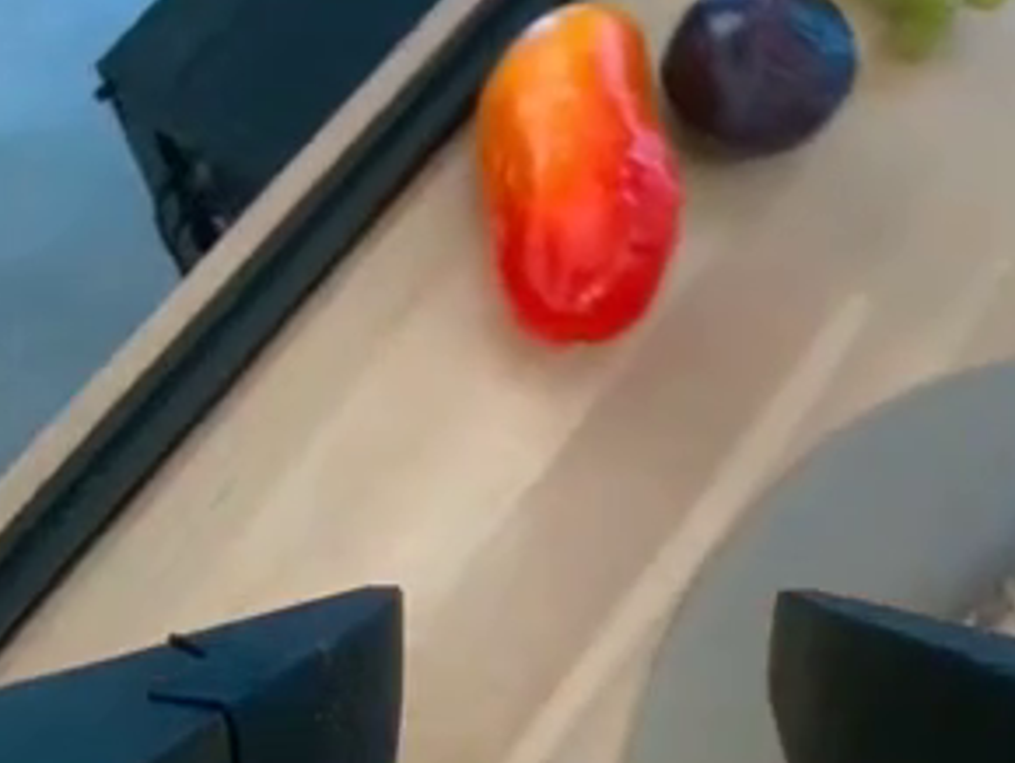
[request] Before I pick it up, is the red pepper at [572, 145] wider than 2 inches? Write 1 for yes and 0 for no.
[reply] 1
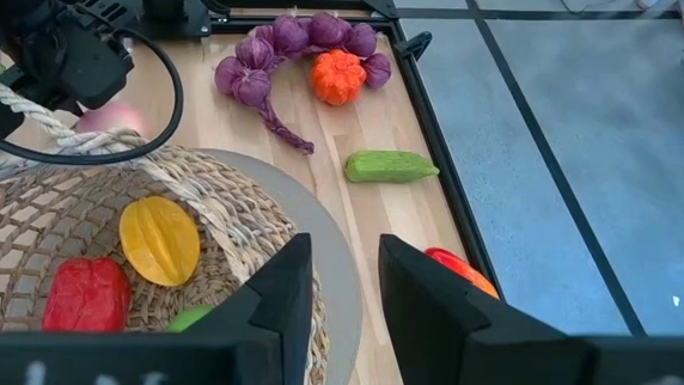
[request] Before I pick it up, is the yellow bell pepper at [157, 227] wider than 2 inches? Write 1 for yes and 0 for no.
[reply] 1
